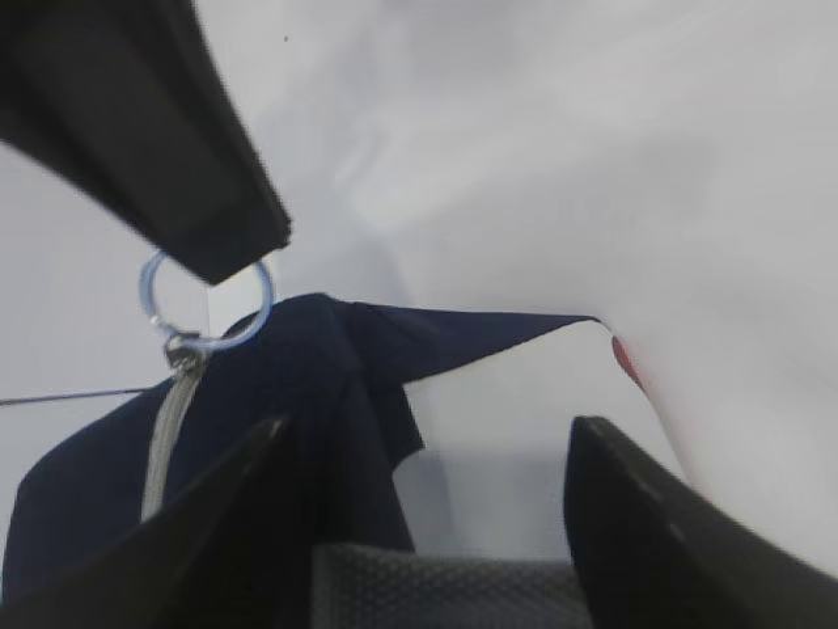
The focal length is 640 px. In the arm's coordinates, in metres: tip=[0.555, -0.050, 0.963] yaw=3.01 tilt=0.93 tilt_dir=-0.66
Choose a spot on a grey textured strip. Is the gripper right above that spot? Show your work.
Grey textured strip: at (445, 591)
Where the gripper would land: (805, 397)
Error right in the picture ~ 0.009 m (measured in the arm's xy plane; from this camera angle, the point appears left of the landing spot)
Error up in the picture ~ -0.019 m
Picture right, in the arm's axes = (cos(yaw), sin(yaw)) = (cos(3.01), sin(3.01)) = (-0.991, 0.131)
Picture up, in the arm's axes = (-sin(yaw), cos(yaw)) = (-0.131, -0.991)
Move = error right * picture right + error up * picture up = 0.009 * (-0.991, 0.131) + (-0.019) * (-0.131, -0.991) = (-0.006, 0.020) m
Target = tip + move = (0.555, -0.050) + (-0.006, 0.020) = (0.549, -0.030) m
Length of the move = sqrt((-0.006)**2 + 0.020**2) = 0.021 m
Lined up (within 0.02 m)? 0.021 >= 0.02, so no
